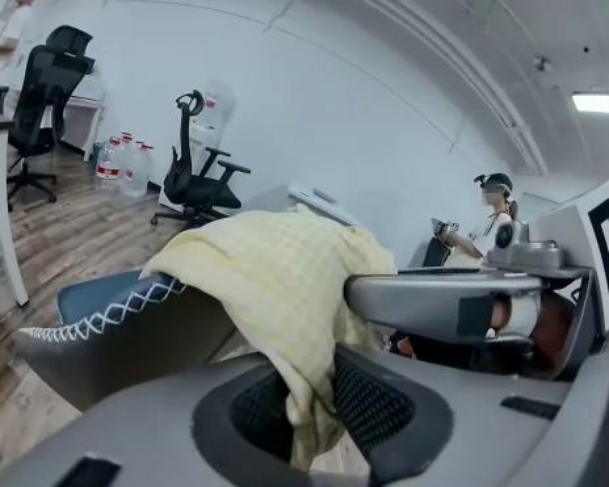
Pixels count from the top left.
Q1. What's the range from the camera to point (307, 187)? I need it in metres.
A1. 2.004m

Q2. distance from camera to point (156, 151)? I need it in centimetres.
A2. 176.3cm

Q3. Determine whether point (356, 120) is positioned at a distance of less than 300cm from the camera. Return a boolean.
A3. true

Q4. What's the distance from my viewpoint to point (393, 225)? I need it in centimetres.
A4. 225.2cm

